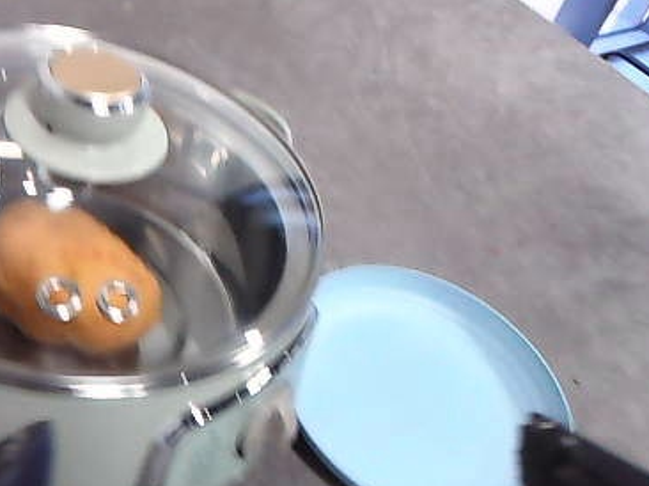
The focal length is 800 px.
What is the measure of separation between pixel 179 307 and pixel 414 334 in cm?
18.0

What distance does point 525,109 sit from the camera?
2.893 ft

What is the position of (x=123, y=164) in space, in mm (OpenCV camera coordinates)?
(-86, -34, 342)

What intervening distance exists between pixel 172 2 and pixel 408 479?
1.771ft

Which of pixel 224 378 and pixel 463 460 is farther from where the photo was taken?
pixel 463 460

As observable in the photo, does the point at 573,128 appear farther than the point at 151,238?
Yes

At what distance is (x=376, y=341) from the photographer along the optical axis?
55.0 cm

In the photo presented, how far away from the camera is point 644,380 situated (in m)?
0.620

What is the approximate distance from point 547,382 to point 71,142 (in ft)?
1.190

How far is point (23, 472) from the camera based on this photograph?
114mm

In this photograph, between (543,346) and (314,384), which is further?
(543,346)

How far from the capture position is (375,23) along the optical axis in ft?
3.006

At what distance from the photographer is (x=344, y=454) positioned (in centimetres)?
47.2

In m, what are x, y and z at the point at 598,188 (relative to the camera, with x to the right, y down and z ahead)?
(0.268, -0.052, 0.807)

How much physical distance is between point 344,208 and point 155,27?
267 mm

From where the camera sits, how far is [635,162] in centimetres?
87.2

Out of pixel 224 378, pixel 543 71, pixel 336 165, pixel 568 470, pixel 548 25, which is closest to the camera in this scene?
pixel 568 470

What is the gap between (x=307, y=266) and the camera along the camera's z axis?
39.8 centimetres

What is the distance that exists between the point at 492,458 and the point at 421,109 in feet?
1.333

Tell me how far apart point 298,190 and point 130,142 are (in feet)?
0.372

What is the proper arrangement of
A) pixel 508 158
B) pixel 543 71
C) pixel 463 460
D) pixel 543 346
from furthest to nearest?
1. pixel 543 71
2. pixel 508 158
3. pixel 543 346
4. pixel 463 460

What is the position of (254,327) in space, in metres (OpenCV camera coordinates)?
(-0.031, 0.038, 0.359)

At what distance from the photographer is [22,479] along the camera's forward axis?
4.46 inches
